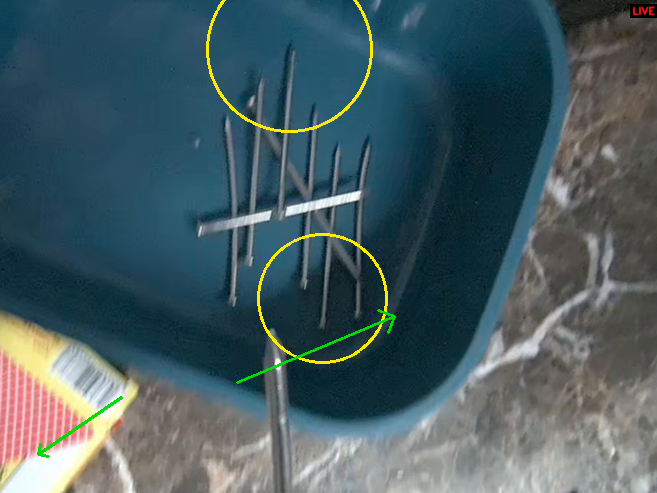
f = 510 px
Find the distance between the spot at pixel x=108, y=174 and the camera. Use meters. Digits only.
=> 0.215
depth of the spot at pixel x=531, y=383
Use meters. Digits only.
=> 0.243
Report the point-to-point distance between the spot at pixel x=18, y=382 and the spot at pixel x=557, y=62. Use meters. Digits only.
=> 0.221
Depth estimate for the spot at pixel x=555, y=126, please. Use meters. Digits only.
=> 0.181
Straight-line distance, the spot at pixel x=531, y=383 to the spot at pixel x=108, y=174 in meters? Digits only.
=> 0.209
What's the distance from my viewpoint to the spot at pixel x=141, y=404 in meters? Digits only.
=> 0.211
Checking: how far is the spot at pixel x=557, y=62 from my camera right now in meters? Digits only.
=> 0.183
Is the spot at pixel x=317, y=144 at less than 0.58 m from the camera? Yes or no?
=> yes
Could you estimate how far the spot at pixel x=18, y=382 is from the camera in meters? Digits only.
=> 0.187
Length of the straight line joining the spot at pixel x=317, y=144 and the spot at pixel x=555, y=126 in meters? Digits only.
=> 0.096
